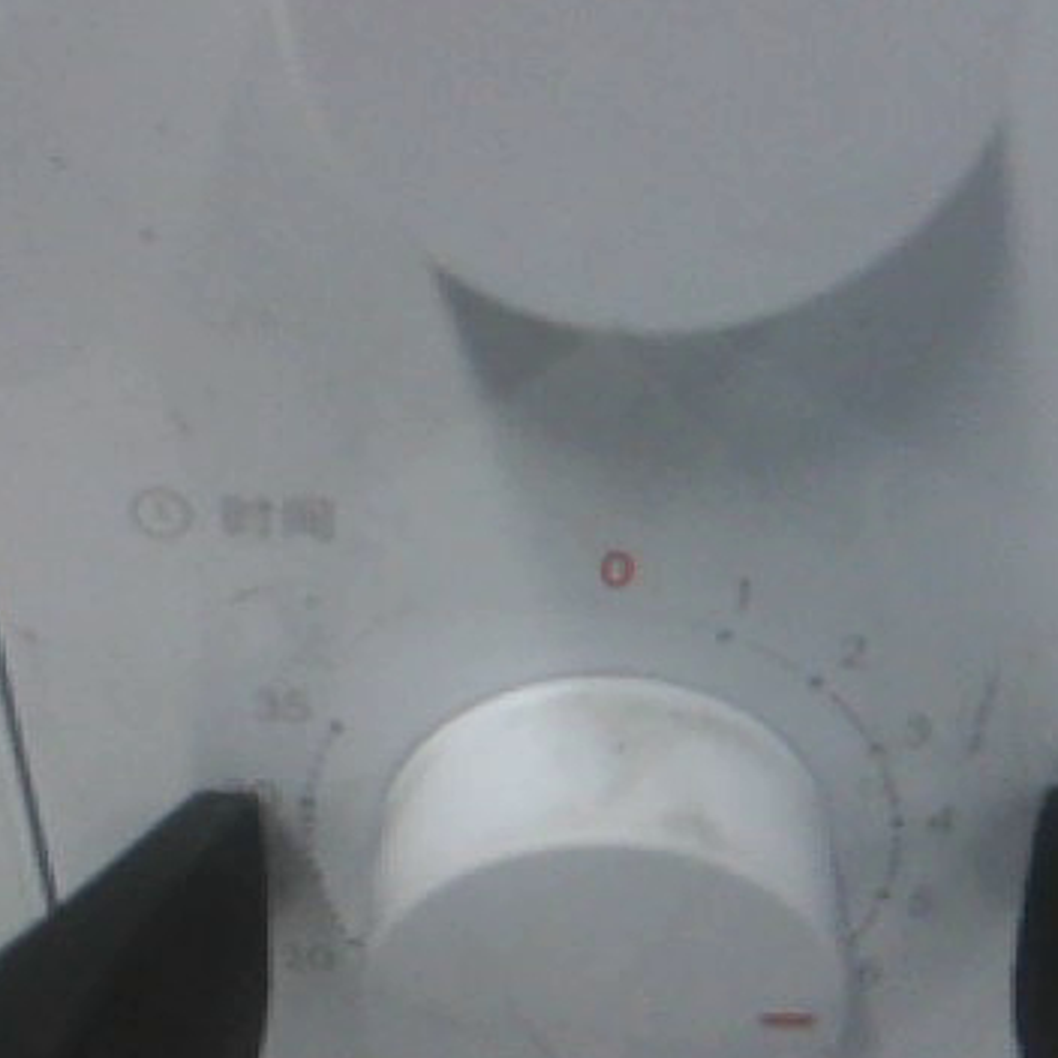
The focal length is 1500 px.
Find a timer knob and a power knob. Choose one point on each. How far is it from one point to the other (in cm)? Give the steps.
Timer knob: pixel (605, 876), depth ≈ 10.5 cm
Power knob: pixel (644, 79), depth ≈ 7.9 cm
Offset in the image plane ≈ 4.8 cm
Depth offset = 10.5 - 7.9 = 2.6 cm
Total distance = sqrt(offset in the image plane^2 + depth offset^2) = sqrt(4.8^2 + 2.6^2) = 5.5 cm
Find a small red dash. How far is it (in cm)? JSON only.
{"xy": [785, 1020], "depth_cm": 11.3}
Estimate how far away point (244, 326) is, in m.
0.10
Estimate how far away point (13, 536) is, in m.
0.11
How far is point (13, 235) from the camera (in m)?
0.10
